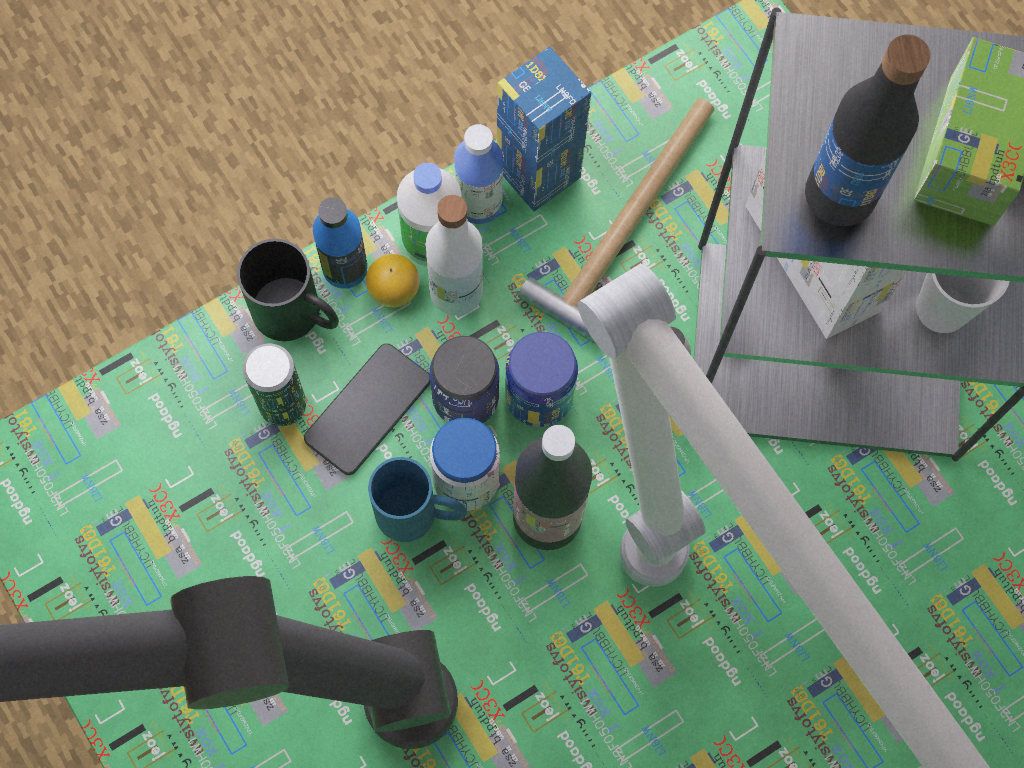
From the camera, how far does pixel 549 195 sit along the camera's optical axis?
1918 mm

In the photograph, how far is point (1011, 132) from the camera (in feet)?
4.308

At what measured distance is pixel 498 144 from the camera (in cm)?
187.8

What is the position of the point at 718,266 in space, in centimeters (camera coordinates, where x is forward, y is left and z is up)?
(189.9, -23.6, 13.4)

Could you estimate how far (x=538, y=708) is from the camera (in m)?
1.754

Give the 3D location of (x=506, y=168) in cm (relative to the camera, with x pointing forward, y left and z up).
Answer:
(191.0, 0.6, 24.7)

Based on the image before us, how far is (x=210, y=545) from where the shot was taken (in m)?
1.803

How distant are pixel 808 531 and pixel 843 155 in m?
0.299

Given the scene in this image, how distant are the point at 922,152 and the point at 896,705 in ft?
1.487

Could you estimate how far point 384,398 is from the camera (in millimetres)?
1848

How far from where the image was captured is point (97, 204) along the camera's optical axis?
2.812 m

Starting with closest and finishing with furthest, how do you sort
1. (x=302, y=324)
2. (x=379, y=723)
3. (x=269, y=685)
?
(x=269, y=685) → (x=379, y=723) → (x=302, y=324)

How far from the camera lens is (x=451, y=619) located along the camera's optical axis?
178.2 cm

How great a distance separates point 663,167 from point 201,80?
4.042ft

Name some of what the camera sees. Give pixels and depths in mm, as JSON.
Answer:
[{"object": "can", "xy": [274, 384], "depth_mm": 1720}, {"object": "jar", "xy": [464, 379], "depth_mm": 1748}]

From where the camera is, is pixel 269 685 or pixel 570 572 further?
pixel 570 572

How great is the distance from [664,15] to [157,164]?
0.922 m

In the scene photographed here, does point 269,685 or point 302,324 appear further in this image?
point 302,324
